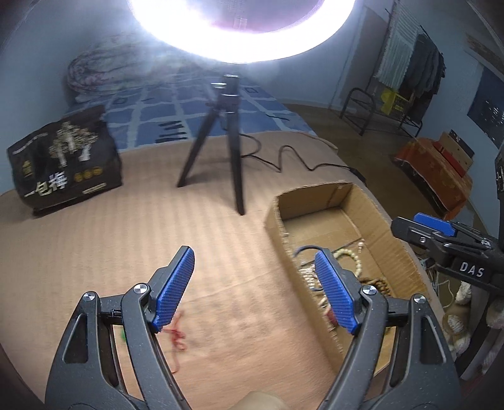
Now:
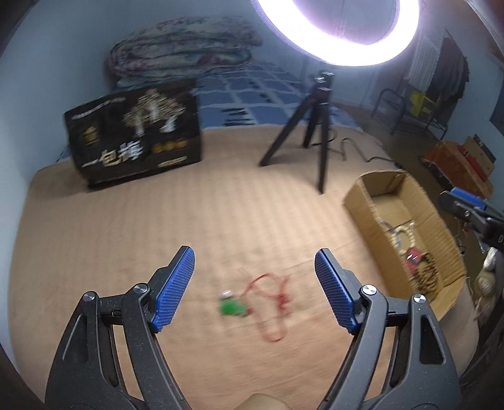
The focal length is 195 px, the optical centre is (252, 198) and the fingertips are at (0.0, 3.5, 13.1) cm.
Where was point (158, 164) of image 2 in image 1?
[82, 191]
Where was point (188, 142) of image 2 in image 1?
[103, 169]
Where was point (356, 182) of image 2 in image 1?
[272, 203]
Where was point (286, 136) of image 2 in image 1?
[198, 152]
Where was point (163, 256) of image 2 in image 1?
[81, 282]
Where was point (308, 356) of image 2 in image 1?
[206, 393]
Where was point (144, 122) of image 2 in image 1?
[64, 153]
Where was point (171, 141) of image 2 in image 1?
[88, 169]
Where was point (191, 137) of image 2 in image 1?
[106, 164]
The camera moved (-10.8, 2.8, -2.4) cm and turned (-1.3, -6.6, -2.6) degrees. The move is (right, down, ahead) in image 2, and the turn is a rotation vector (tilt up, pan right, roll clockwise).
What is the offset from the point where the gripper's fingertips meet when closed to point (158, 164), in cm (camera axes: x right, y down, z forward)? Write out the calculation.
In image 1: (82, 191)
Lens distortion: too large to triangulate
Depth by eye ~ 30.0 cm
Right of the camera ~ -16.1 cm
Down from the camera ~ -5.9 cm
From the fingertips = (right, down, depth) - fingertips = (-16.1, -5.9, 30.0) - (0.0, 3.5, 13.1) = (-16.1, -9.4, 16.9) cm
If I closed now, would that point be between the fingertips? no
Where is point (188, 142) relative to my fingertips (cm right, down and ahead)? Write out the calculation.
In image 1: (103, 169)
Lens distortion: too large to triangulate
Depth by eye ~ 30.2 cm
Right of the camera ~ -10.7 cm
Down from the camera ~ -9.4 cm
From the fingertips = (right, down, depth) - fingertips = (-10.7, -9.4, 30.2) - (0.0, 3.5, 13.1) = (-10.7, -12.9, 17.1) cm
If I closed now, would that point be between the fingertips? no
